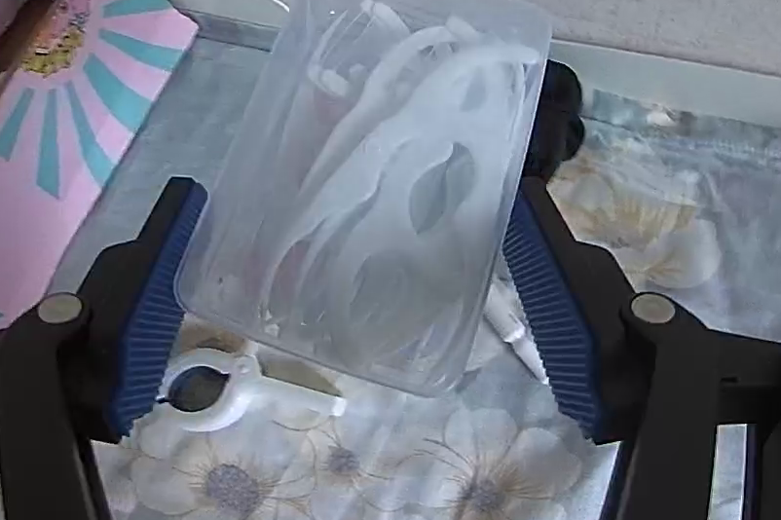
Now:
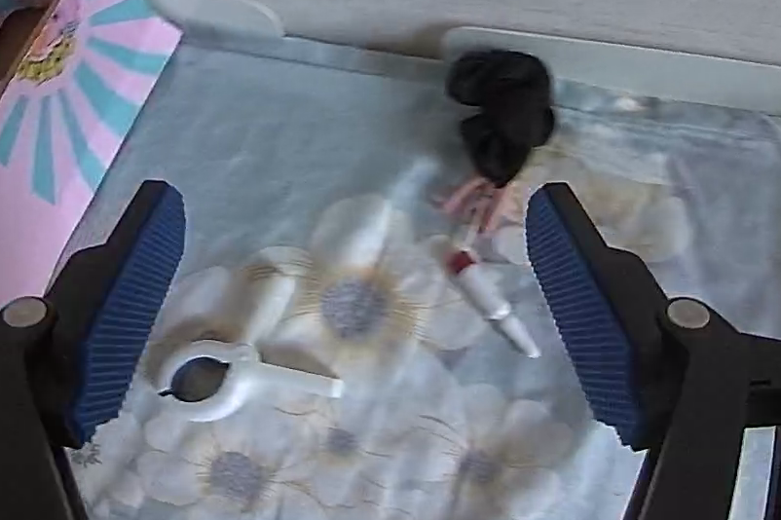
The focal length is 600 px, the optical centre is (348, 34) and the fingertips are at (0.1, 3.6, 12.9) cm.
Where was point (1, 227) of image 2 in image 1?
[2, 222]
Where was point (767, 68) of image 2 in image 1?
out of view
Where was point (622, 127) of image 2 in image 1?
[653, 142]
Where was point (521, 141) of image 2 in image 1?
[546, 154]
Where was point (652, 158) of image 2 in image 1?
[683, 177]
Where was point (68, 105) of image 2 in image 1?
[76, 98]
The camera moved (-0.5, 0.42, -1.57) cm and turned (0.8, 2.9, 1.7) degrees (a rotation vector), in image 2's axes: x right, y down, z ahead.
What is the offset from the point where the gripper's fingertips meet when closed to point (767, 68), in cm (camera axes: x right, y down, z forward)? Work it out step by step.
Same point in image 1: out of view, so can't triangulate
Depth ≈ 24.6 cm
Right of the camera ≈ 21.0 cm
Down from the camera ≈ 1.7 cm
Offset = (right, down, depth) - fingertips = (21.0, 1.7, 24.6) - (0.1, 3.6, 12.9) = (20.9, -1.9, 11.7) cm
Between the fingers? no
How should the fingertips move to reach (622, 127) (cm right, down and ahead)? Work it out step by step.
Same point in image 1: (653, 142)
Lens distortion: too large to triangulate
Depth ≈ 27.7 cm
Right of the camera ≈ 13.8 cm
Down from the camera ≈ 4.6 cm
Offset = (right, down, depth) - fingertips = (13.8, 4.6, 27.7) - (0.1, 3.6, 12.9) = (13.7, 1.0, 14.8) cm
Between the fingers? no
